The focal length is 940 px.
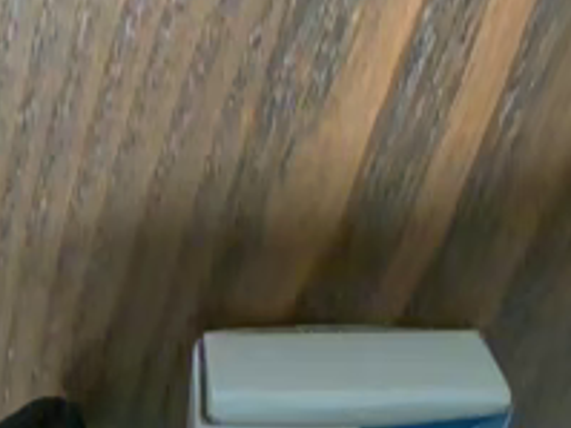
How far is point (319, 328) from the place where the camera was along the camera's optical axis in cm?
10.0

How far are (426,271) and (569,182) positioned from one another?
0.70 inches

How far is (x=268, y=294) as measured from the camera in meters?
0.10

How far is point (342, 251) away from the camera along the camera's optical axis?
9.7 centimetres

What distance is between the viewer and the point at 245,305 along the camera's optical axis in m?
0.10

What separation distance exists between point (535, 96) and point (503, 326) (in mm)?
28

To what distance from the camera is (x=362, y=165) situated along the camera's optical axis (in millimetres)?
91

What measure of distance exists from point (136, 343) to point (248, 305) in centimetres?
1.2

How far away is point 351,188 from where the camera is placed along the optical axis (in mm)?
93

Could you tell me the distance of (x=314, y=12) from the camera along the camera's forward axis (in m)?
0.08

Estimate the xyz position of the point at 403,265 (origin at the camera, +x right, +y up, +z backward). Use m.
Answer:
(0.013, -0.005, -0.098)

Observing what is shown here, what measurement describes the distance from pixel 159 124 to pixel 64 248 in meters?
0.02

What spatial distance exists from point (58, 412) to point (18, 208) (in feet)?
0.07

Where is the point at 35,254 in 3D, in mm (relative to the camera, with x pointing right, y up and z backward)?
(-24, -4, -94)

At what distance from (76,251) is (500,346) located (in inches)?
1.87

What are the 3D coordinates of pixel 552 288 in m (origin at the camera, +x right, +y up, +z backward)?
(0.030, -0.008, -0.102)

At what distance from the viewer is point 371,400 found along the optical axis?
9.0 cm

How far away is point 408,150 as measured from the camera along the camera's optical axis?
0.09m
